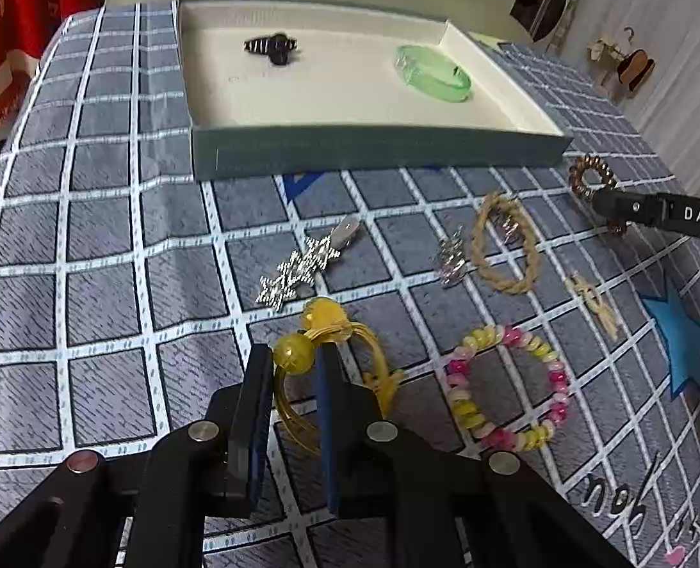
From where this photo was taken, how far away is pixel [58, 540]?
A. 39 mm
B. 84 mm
A
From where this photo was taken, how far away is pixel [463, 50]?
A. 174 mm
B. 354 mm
B
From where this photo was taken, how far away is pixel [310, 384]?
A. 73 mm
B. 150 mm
B
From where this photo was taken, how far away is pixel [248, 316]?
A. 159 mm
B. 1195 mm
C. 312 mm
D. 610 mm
A
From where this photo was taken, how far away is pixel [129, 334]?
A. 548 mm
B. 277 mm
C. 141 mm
C
